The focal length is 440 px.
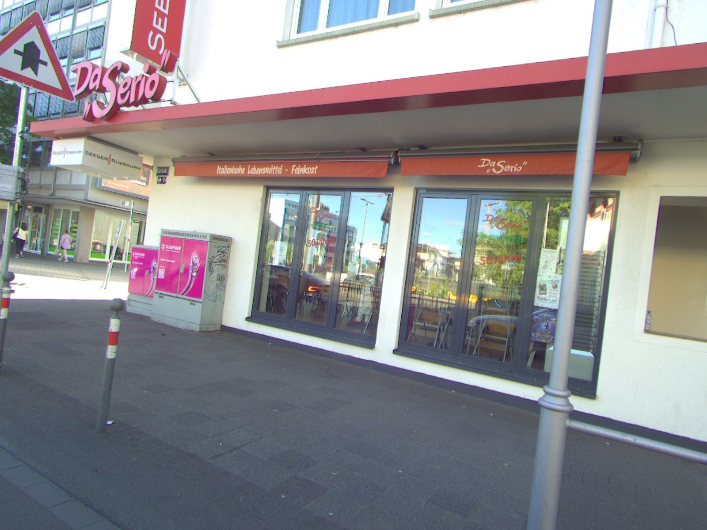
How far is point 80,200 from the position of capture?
84.2 ft

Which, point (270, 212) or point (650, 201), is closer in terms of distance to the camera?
point (650, 201)

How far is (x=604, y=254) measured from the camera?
17.2ft

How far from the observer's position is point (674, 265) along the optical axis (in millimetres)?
6306

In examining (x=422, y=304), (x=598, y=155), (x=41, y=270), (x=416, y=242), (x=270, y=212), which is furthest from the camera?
(x=41, y=270)

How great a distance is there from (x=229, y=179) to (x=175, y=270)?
1.94 meters

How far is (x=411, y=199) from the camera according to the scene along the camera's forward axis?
21.2ft

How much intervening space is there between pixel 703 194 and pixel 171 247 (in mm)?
8212

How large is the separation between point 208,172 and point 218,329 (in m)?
2.82

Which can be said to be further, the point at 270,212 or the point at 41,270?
the point at 41,270

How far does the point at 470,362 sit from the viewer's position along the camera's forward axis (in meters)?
5.81

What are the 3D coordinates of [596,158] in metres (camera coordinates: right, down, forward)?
(1.10, -0.46, 1.93)

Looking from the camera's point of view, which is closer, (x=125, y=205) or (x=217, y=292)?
(x=217, y=292)

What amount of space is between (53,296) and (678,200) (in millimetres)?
12355

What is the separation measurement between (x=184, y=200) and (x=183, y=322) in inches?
99.3

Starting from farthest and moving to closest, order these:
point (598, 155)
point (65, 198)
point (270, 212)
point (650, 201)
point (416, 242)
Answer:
point (65, 198) → point (270, 212) → point (416, 242) → point (650, 201) → point (598, 155)

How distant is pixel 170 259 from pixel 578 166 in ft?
25.8

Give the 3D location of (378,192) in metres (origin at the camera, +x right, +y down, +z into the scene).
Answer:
(0.39, -1.09, 6.81)

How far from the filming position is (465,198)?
6.06 metres

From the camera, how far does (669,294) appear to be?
6.30 metres

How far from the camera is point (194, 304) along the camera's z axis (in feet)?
26.2

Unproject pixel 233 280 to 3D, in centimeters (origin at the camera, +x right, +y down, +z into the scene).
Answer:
(-223, 29, 826)

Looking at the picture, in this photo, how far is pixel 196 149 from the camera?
8452mm
